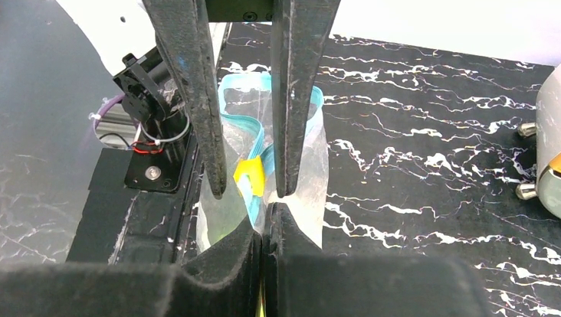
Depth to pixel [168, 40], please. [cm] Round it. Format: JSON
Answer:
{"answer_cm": 10}
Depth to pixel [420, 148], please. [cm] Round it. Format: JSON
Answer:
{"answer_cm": 52}
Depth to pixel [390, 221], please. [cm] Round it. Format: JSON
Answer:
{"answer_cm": 45}
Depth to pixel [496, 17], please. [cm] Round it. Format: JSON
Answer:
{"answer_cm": 62}
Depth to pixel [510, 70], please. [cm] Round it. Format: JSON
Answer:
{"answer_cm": 63}
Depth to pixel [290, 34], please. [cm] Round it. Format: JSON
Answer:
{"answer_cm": 10}
